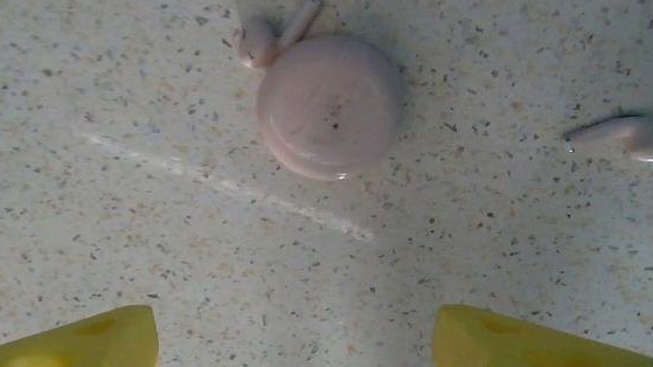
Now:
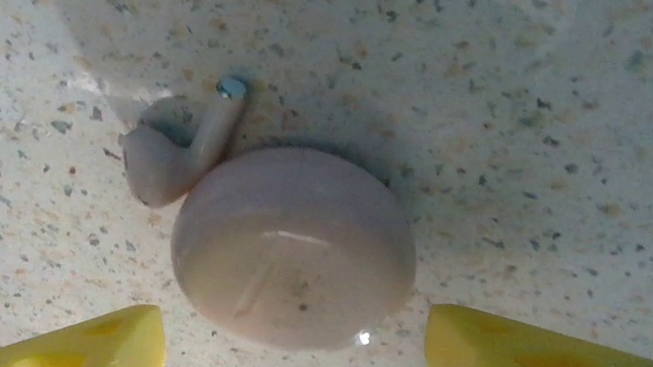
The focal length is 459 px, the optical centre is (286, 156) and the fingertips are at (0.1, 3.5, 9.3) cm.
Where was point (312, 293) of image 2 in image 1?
[343, 114]
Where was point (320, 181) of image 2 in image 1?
[357, 48]
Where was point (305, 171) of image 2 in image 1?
[348, 42]
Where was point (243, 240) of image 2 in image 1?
[308, 71]
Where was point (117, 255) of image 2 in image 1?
[204, 124]
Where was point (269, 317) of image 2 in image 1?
[312, 134]
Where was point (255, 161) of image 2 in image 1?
[319, 38]
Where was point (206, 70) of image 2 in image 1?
out of view
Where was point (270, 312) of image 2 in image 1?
[314, 130]
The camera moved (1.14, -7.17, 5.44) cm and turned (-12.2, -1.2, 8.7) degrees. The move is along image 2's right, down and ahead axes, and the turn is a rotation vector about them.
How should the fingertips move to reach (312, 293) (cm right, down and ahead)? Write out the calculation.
In image 1: (343, 114)
Lens distortion: small
Without the rotation = (343, 114) rotated by (12.2, 1.2, -8.7) degrees = (341, 3)
Shift in y = 3 - 293 = -290 px
Pixels from centre = 3 - 156 = -153 px
Depth = (focal length × move down - pixels from centre × move ahead) / shift = (459 × (-7.17) - (-153) × 5.44) / (-290) = (-3291.03 - (-832.32)) / (-290) = -2458.71 / (-290) = 8.5 cm
Right of the camera = (x - centre x) × depth / focal length = (312 - 286) × 8.5 / 459 = 0.5 cm
Down from the camera = (y - centre y) × depth / focal length = (293 - 156) × 8.5 / 459 = 2.5 cm
Offset = (right, down, depth) - fingertips = (0.5, 2.5, 8.5) - (0.1, 3.5, 9.3) = (0.4, -1.0, -0.8) cm
Between the fingers? maybe
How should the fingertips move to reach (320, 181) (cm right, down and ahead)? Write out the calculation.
In image 1: (357, 48)
Lens distortion: small
Without the rotation = (357, 48) rotated by (12.2, 1.2, -8.7) degrees = (347, -74)
Shift in y = -74 - 181 = -255 px
Pixels from centre = -74 - 156 = -230 px
Depth = (focal length × move down - pixels from centre × move ahead) / shift = (459 × (-7.17) - (-230) × 5.44) / (-255) = (-3291.03 - (-1251.2)) / (-255) = -2039.83 / (-255) = 8.0 cm
Right of the camera = (x - centre x) × depth / focal length = (320 - 286) × 8.0 / 459 = 0.6 cm
Down from the camera = (y - centre y) × depth / focal length = (181 - 156) × 8.0 / 459 = 0.4 cm
Offset = (right, down, depth) - fingertips = (0.6, 0.4, 8.0) - (0.1, 3.5, 9.3) = (0.5, -3.1, -1.3) cm
Between the fingers? no
